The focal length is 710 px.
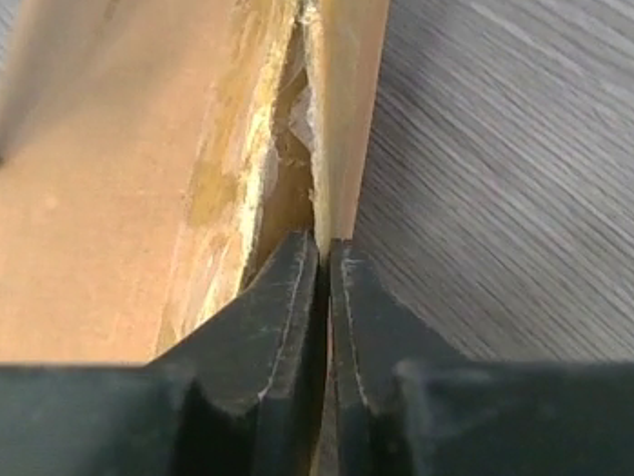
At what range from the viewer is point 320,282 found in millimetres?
125

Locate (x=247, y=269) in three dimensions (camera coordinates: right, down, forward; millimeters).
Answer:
(-13, 6, 138)

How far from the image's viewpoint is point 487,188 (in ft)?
0.624

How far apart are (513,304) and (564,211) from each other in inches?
1.07

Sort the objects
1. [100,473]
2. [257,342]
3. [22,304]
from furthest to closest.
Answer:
[22,304] → [257,342] → [100,473]

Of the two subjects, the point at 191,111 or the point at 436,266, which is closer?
the point at 191,111

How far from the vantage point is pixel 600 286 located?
176 millimetres

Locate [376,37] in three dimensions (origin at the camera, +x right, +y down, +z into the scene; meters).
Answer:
(0.014, -0.046, 0.161)

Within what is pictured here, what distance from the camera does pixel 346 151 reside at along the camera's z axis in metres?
0.149

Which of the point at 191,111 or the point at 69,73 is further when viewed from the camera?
the point at 69,73

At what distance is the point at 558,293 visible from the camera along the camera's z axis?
18.0 centimetres

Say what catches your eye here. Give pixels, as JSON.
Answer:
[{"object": "clear tape", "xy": [249, 117]}]

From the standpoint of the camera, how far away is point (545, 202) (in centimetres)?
18.4

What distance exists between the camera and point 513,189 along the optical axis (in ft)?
0.615

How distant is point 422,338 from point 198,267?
6.8 centimetres

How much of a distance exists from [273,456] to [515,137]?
6.16 inches

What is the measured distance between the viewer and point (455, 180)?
194 mm

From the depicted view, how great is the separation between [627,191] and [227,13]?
108 millimetres
